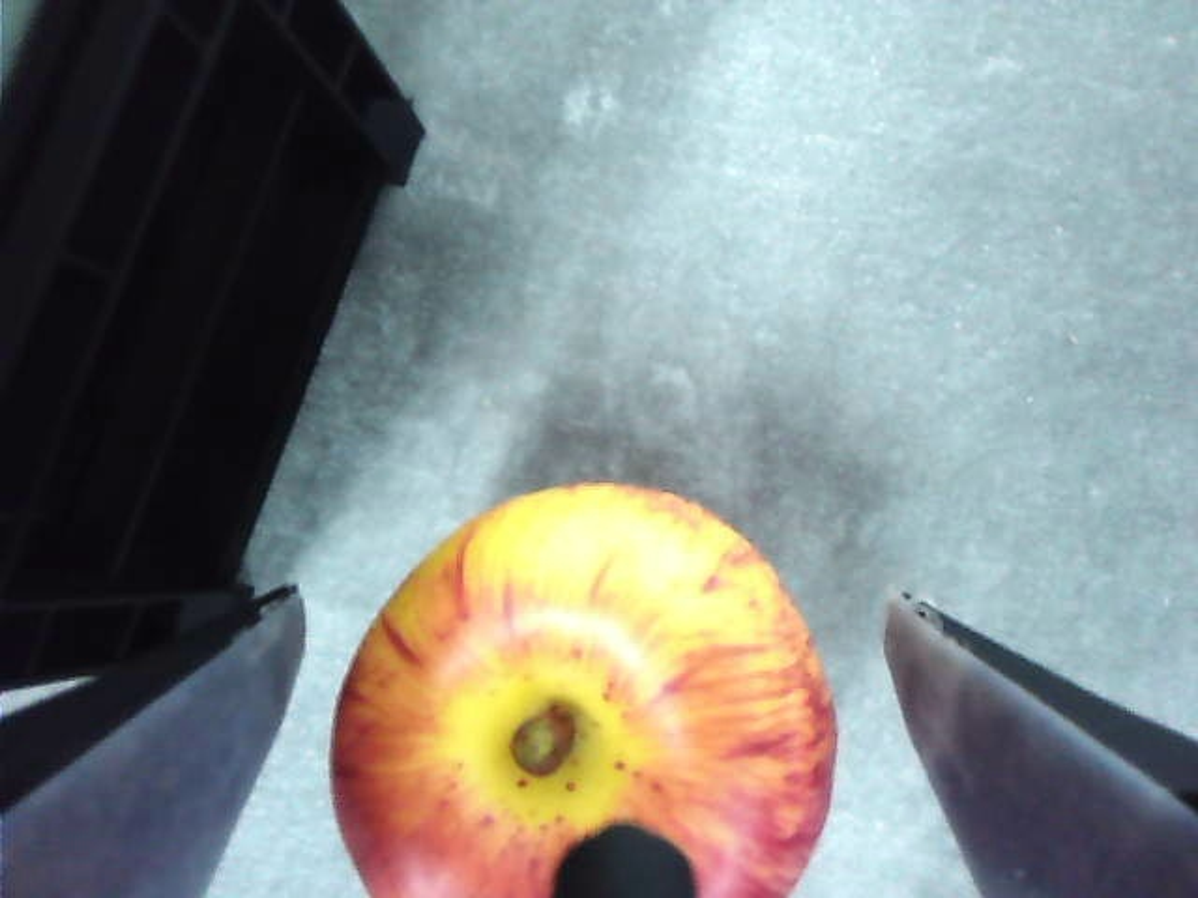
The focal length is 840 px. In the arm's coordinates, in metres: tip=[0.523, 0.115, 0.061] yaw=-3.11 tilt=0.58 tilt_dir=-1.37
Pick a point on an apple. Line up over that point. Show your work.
Apple: pixel (584, 698)
Where the gripper would land: (613, 609)
Offset right in the image: about -0.001 m
Offset up in the image: about -0.011 m
Image right, in the arm's axes = (cos(yaw), sin(yaw)) = (cos(-3.11), sin(-3.11)) = (-1.000, -0.032)
Image up, in the arm's axes = (-sin(yaw), cos(yaw)) = (0.032, -1.000)
Move = offset right * image right + offset up * image up = -0.001 * (-1.000, -0.032) + (-0.011) * (0.032, -1.000) = (0.001, 0.011) m
Goal = tip + move = (0.523, 0.115) + (0.001, 0.011) = (0.524, 0.126) m
Distance to move = sqrt(0.001^2 + 0.011^2) = 0.011 m
Lined up already (within 0.02 m)? 0.011 < 0.02, so yes
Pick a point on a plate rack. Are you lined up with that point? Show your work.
Plate rack: pixel (160, 318)
Where the gripper would land: (613, 609)
Offset right in the image: about -0.071 m
Offset up in the image: about 0.044 m
Image right, in the arm's axes = (cos(yaw), sin(yaw)) = (cos(-3.11), sin(-3.11)) = (-1.000, -0.032)
Image up, in the arm's axes = (-sin(yaw), cos(yaw)) = (0.032, -1.000)
Move = offset right * image right + offset up * image up = -0.071 * (-1.000, -0.032) + 0.044 * (0.032, -1.000) = (0.072, -0.042) m
Goal = tip + move = (0.523, 0.115) + (0.072, -0.042) = (0.595, 0.073) m
Distance to move = sqrt(0.072^2 + (-0.042)^2) = 0.083 m
Lined up (within 0.02 m)? 0.083 >= 0.02, so no
